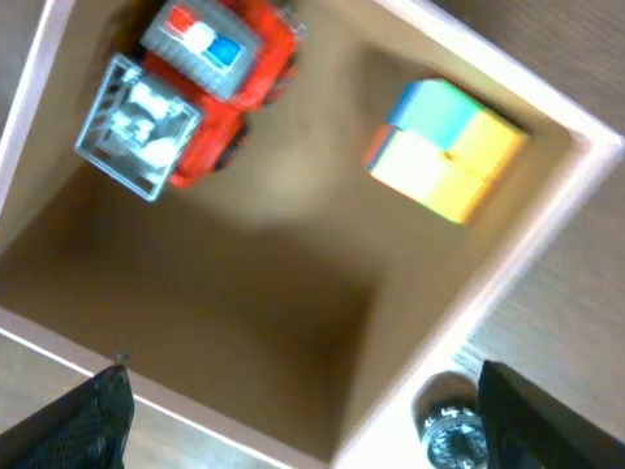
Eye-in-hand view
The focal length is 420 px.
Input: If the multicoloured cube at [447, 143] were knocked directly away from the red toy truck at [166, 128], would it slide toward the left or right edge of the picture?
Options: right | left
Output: right
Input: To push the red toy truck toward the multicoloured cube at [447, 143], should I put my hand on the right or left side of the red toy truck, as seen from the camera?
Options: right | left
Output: left
